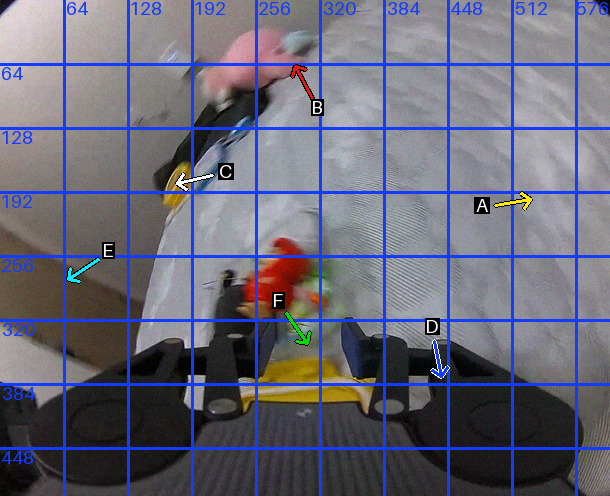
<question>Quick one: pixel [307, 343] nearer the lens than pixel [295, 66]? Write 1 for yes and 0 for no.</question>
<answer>1</answer>
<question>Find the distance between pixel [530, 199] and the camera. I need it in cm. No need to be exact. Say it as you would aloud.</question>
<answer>Seventeen centimetres.</answer>
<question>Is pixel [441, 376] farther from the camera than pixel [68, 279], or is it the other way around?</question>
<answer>Pixel [68, 279].</answer>
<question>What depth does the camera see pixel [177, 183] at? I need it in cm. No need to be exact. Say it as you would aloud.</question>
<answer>Eighty-seven centimetres.</answer>
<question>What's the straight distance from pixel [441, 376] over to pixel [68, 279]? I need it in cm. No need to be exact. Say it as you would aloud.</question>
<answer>Two hundred fifty-three centimetres.</answer>
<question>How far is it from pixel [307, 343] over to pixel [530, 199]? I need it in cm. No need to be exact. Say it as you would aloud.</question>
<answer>Twenty-three centimetres.</answer>
